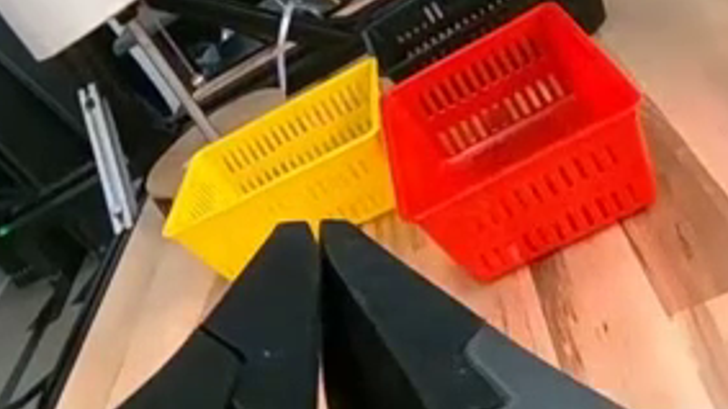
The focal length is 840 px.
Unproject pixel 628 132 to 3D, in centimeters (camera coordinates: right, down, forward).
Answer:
(11.0, -3.2, 37.3)

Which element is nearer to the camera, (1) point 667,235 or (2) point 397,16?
(1) point 667,235

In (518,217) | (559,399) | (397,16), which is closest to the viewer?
(559,399)

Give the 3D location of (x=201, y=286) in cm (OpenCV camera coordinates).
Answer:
(-10.9, 5.4, 55.9)

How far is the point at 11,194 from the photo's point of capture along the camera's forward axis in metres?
0.916

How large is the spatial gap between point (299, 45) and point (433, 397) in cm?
73.0

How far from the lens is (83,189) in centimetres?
83.4

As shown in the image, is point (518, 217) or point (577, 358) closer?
point (577, 358)

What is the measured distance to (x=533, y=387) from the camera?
0.069 metres

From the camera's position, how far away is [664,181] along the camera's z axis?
0.407m

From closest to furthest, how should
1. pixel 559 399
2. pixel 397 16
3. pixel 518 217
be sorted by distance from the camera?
pixel 559 399 → pixel 518 217 → pixel 397 16

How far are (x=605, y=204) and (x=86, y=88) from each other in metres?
0.536

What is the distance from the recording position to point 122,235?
2.349ft

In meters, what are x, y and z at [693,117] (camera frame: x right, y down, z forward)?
(0.158, -0.044, 0.434)

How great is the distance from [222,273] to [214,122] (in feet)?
0.690

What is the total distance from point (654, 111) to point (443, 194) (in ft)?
0.381

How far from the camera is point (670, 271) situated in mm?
363

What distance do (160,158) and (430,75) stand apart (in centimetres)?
31.2

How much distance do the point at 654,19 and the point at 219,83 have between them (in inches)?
17.98

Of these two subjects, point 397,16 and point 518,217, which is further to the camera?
point 397,16

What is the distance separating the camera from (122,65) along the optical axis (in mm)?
780

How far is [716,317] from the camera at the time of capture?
1.092 feet

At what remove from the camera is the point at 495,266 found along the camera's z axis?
0.408 m
